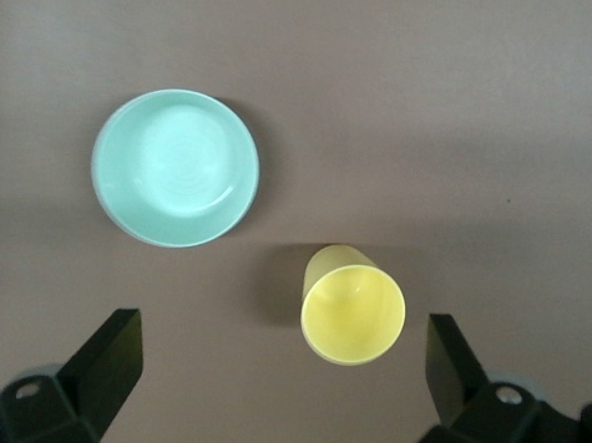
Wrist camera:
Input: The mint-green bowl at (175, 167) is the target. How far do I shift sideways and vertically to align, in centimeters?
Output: left by 10.7 centimetres, then up by 3.3 centimetres
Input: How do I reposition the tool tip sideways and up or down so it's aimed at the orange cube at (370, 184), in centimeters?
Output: no orange cube visible
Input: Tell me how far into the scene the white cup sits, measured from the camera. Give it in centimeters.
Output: no white cup in view
